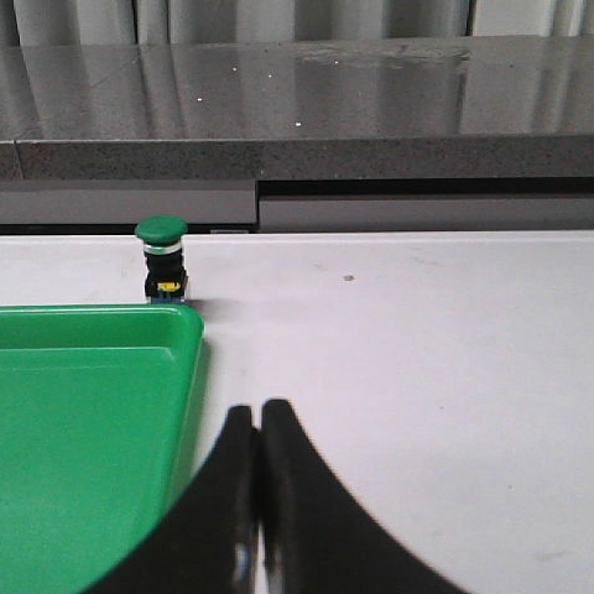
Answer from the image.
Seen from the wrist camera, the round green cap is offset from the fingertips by 7.1 cm left.
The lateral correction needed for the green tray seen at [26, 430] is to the left.
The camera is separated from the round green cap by 44.1 cm.
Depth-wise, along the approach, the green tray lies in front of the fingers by 21.8 cm.
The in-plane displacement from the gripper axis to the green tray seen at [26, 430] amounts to 14.3 cm left and 14.3 cm down.
